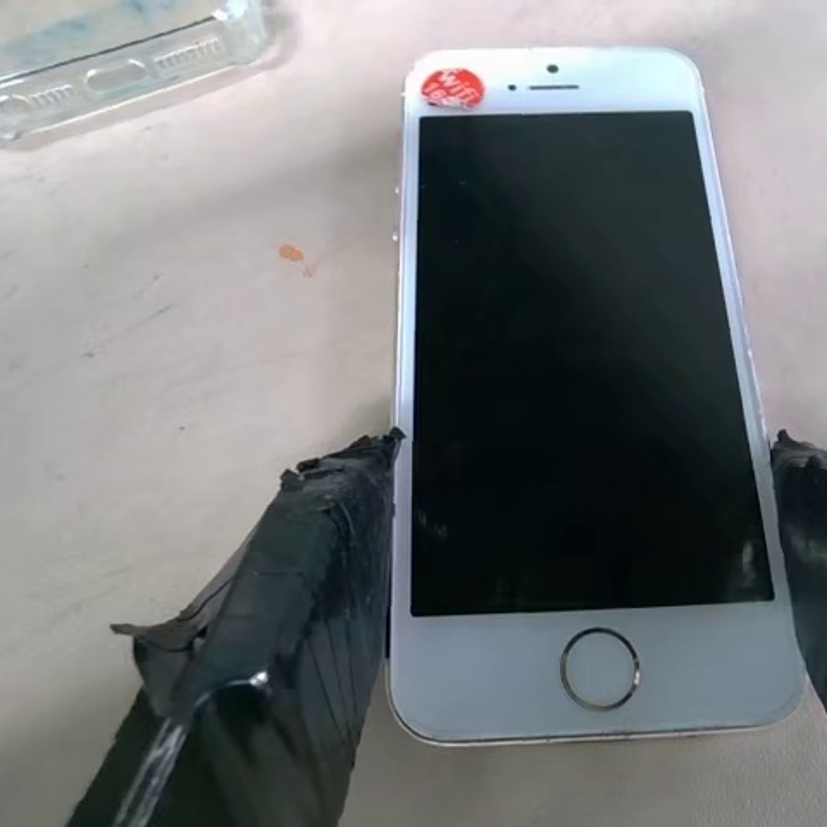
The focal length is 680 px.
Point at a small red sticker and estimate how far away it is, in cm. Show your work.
Position in the image: (450, 81)
Opposite edges: (421, 88), (485, 88)
Size in pixels = 485 − 421 = 64 px
True size ≈ 1.2 cm
Distance from the camera = focal length × true size ÷ size in pixels = 680 × 1.2 ÷ 64 = 12.8 cm
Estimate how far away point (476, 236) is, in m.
0.117
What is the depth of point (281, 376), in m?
0.119
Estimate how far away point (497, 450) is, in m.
0.102
